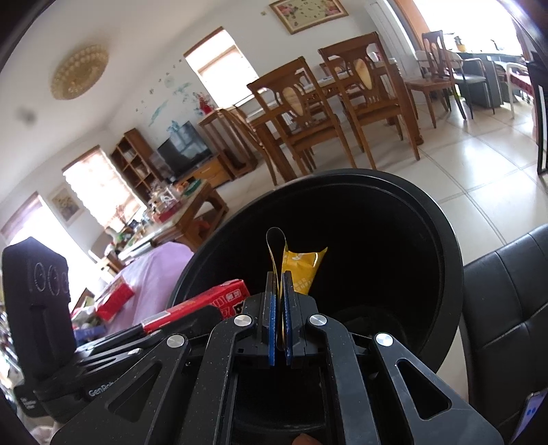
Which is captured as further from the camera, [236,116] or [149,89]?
[149,89]

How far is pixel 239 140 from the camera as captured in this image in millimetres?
3111

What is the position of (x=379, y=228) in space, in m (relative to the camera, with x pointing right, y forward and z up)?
(0.113, 0.209, 0.001)

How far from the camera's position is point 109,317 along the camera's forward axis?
29.0 centimetres

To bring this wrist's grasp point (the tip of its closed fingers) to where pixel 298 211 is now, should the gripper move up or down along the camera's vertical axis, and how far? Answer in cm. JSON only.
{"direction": "up", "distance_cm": 5.9}

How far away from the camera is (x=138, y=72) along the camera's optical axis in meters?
2.482

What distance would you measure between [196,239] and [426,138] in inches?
94.56

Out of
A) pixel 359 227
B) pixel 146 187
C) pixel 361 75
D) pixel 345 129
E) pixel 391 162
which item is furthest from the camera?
pixel 146 187

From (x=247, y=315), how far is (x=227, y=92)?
3.765 m

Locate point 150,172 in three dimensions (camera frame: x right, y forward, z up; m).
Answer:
(-2.496, 3.647, 1.139)

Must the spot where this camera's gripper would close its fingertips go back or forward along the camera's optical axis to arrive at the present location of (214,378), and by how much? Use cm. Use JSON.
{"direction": "back", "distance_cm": 8.0}

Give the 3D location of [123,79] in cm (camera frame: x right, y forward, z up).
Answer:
(-271.1, 234.0, 269.7)

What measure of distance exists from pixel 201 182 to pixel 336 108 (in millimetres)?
2168

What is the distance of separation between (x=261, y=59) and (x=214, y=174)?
2.067 metres

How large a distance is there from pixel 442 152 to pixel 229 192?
2.633 m

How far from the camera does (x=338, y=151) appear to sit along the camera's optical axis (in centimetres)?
212.6

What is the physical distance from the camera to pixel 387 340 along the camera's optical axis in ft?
0.202

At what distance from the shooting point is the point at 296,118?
136.2 centimetres

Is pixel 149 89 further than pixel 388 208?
Yes

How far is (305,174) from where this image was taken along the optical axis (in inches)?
65.72

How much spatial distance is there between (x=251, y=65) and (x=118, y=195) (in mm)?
3567

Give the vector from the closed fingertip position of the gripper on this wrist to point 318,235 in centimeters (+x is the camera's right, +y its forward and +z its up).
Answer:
(5.5, 14.0, 2.8)

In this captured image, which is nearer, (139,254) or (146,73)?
(139,254)

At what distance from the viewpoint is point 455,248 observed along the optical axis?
0.102 metres

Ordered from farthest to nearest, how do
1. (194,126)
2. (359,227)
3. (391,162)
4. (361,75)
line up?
(194,126) → (391,162) → (361,75) → (359,227)

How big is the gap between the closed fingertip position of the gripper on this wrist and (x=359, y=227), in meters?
0.146

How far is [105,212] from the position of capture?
316.5 centimetres
